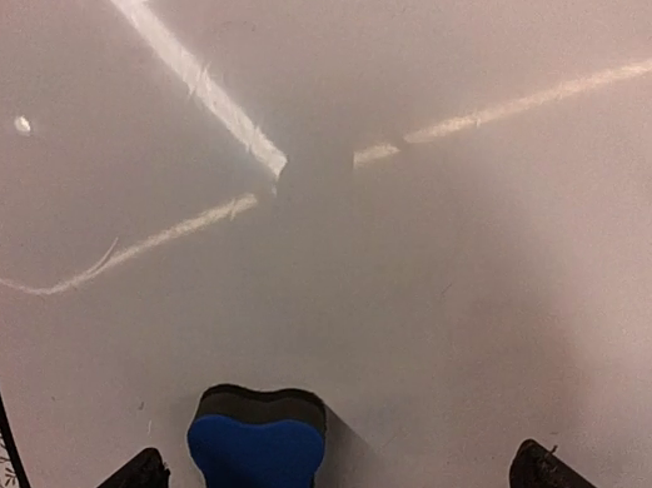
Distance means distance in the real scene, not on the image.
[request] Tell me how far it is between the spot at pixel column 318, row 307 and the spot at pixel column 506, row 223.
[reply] 59 millimeters
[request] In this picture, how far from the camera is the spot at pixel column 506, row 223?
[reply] 115 millimeters
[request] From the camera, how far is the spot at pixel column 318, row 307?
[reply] 119 millimeters
